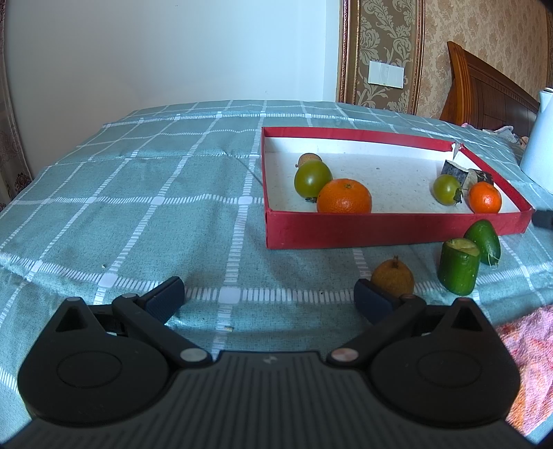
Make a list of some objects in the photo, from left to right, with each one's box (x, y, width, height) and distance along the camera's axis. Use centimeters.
- red white box: [261, 127, 273, 122]; 29.4 cm
- green tomato: [294, 160, 38, 39]; 21.9 cm
- brown round fruit: [295, 153, 27, 15]; 26.1 cm
- white wall switch: [368, 61, 36, 27]; 78.7 cm
- brown round fruit: [371, 256, 44, 42]; 13.6 cm
- green tomato: [432, 174, 30, 32]; 22.3 cm
- green cucumber piece: [437, 238, 43, 57]; 13.8 cm

